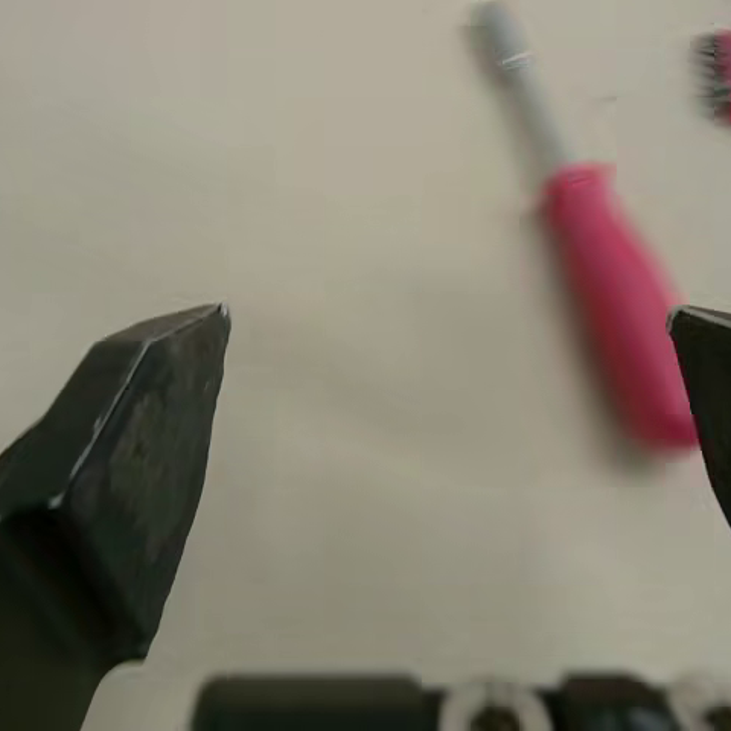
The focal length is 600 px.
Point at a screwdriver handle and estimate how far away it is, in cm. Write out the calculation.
Position in the image: (617, 306)
Edges: (586, 323), (668, 290)
Span in pixels = sqrt((668 - 586)**2 + (323 - 290)**2) = 88 px
Actual span ~ 2.2 cm
Distance = focal length * actual span / span in pixels = 600 * 2.2 / 88 = 15.0 cm
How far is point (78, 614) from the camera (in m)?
0.06
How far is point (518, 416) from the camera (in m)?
0.14
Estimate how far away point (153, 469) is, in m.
0.07
